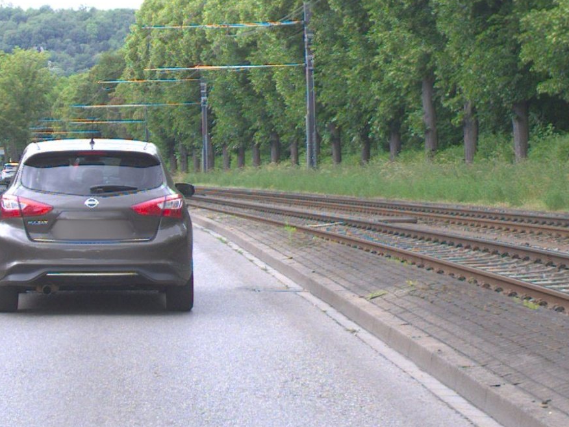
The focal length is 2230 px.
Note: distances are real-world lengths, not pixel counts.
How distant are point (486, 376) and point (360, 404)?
81 centimetres

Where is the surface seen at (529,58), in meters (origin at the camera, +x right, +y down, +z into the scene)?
(7.31, -4.62, 66.94)

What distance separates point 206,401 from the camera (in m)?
12.7

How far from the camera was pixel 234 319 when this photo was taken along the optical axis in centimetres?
1887

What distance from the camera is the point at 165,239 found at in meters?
18.4

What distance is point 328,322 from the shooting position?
18255 millimetres

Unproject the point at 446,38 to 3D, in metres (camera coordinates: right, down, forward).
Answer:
(5.69, -6.14, 78.62)

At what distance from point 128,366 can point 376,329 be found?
137 inches

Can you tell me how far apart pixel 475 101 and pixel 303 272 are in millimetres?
52214

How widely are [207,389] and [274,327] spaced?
4592 millimetres

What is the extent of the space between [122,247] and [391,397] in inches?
226

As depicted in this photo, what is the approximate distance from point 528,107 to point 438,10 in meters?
9.57

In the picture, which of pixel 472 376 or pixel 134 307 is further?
pixel 134 307

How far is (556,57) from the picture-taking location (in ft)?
209

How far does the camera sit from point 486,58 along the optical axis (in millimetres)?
69135

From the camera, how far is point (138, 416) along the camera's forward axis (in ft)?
39.1

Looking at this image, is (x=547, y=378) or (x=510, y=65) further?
(x=510, y=65)

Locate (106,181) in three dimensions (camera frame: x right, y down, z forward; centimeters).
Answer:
(-151, -27, 1879)

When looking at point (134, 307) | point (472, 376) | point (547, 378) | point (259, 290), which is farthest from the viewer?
point (259, 290)

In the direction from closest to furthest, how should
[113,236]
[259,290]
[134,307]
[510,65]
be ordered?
1. [113,236]
2. [134,307]
3. [259,290]
4. [510,65]

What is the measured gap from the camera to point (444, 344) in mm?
14850

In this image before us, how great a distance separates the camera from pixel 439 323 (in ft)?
53.7

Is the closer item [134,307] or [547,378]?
[547,378]
